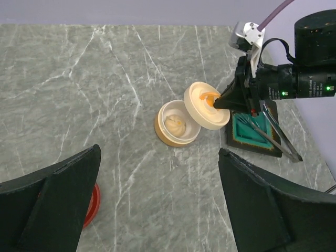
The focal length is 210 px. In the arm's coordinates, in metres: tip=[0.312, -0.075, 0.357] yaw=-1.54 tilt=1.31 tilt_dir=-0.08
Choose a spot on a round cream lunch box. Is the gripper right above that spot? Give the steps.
Round cream lunch box: at (179, 123)
Where the gripper would land: (106, 193)
Gap right in the image ≈ 0.150 m
Gap up in the image ≈ 0.170 m
Image right, in the arm's axes = (cos(yaw), sin(yaw)) = (cos(-1.54), sin(-1.54)) = (0.031, -1.000)
Image up, in the arm's axes = (-sin(yaw), cos(yaw)) = (1.000, 0.031)
Move = gap right · image right + gap up · image up = 0.150 · (0.031, -1.000) + 0.170 · (1.000, 0.031) = (0.175, -0.145) m
New position = tip + move = (0.312, -0.075) + (0.175, -0.145) = (0.487, -0.220) m
Length of the move = √(0.175² + (-0.145)²) = 0.227 m
Lined up (within 0.02 m)? 0.227 ≥ 0.02, so no
